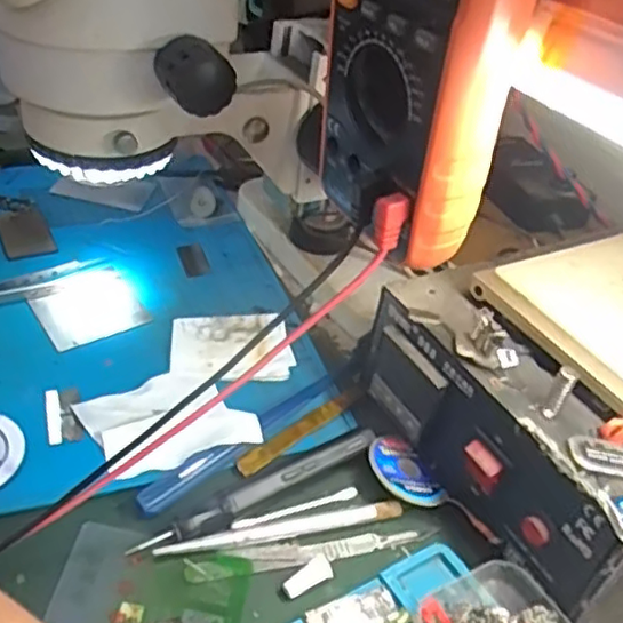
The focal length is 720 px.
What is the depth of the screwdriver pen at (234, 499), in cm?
36.8
